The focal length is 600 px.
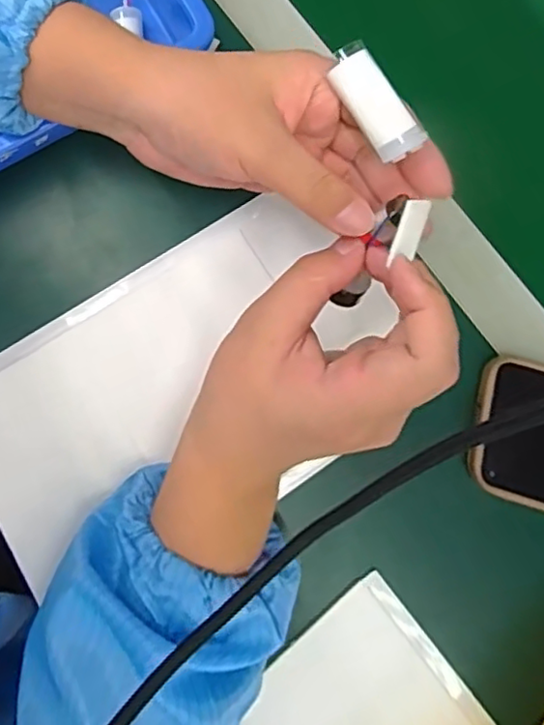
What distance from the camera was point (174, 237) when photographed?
0.360m

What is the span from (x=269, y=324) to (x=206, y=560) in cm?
11.3

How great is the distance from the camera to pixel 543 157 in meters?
0.538

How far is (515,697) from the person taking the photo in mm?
403

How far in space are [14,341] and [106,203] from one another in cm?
10.1

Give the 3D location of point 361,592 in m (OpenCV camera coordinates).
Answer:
(0.042, 0.111, 0.398)

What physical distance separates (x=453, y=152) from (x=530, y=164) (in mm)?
70

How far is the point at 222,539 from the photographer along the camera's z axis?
31.3cm

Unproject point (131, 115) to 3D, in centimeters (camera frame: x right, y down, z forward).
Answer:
(-6.4, -11.3, 24.3)

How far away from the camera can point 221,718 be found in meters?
0.321

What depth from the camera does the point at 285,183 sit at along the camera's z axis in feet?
0.822

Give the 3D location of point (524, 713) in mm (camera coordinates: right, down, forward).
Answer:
(118, 159, 400)

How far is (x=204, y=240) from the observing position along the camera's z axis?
36.2 centimetres

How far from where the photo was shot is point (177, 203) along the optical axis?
360 mm

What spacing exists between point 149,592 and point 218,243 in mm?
183

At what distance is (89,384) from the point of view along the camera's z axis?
1.236 ft
